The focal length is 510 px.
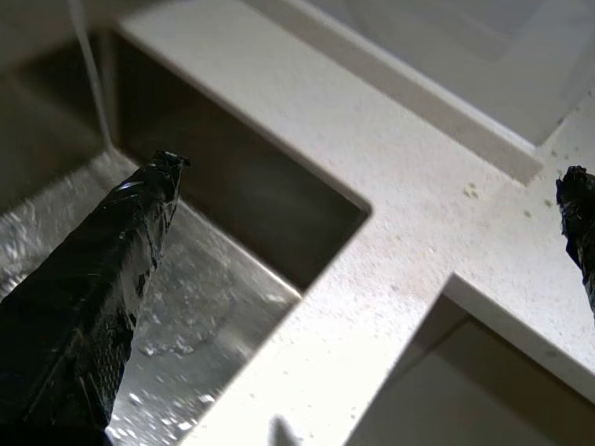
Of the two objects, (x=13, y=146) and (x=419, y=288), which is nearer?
(x=419, y=288)

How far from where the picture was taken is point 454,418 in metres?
0.696

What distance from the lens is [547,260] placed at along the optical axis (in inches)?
21.67

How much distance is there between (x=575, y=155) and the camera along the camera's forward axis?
669mm

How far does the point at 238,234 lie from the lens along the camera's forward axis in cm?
69.2

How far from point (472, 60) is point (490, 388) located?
381 mm

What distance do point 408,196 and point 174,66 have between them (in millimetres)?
301

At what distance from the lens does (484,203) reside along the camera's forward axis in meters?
0.576

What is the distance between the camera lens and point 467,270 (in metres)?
0.516

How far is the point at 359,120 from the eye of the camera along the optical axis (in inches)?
23.76

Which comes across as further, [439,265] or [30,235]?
[30,235]

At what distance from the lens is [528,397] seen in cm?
56.8

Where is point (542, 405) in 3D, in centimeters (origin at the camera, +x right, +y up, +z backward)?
(27.5, -20.5, -56.1)

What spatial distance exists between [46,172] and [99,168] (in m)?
0.071

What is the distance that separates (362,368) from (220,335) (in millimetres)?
257

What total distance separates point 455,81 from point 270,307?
1.179ft

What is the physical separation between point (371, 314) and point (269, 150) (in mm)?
218

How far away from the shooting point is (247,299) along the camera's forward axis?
668mm

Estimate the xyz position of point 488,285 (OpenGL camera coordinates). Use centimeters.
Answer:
(19.5, -6.4, -51.1)

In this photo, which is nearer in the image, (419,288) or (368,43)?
(419,288)

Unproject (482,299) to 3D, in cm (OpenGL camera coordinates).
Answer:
(18.7, -7.8, -50.7)
